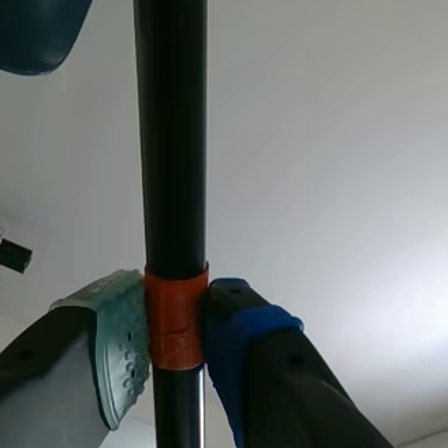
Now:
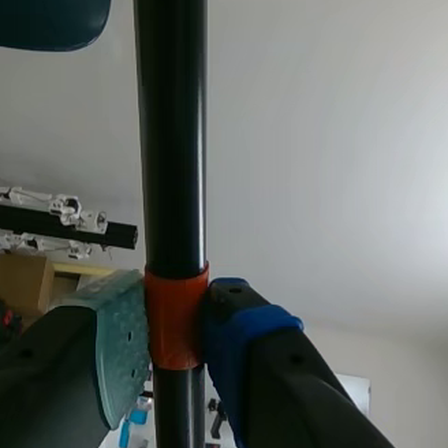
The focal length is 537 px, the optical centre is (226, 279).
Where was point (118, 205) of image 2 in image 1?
[17, 225]
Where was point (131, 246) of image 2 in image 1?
[20, 269]
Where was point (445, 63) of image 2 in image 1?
[357, 189]
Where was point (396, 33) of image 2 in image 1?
[323, 151]
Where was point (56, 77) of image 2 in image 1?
out of view
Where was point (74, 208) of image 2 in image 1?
out of view
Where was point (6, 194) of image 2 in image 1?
out of view
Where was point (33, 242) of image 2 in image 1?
out of view
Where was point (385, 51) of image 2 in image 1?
[310, 163]
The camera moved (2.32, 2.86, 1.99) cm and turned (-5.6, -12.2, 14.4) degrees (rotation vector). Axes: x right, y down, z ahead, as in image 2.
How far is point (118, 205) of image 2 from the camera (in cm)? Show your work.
Match in image 1: (17, 225)
Lens distortion: small
Corrected for the turn = (17, 225) rotated by (5.6, 12.2, -14.4) degrees = (125, 214)
Parallax in y = 214 - 205 = 9 px, too small to triangulate
Estimated depth: about 188.9 cm
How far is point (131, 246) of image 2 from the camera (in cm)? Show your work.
Match in image 1: (20, 269)
Lens distortion: small
Corrected for the turn = (20, 269) rotated by (5.6, 12.2, -14.4) degrees = (139, 254)
Parallax in x = 139 - 131 = 8 px, too small to triangulate
Estimated depth: about 179.9 cm
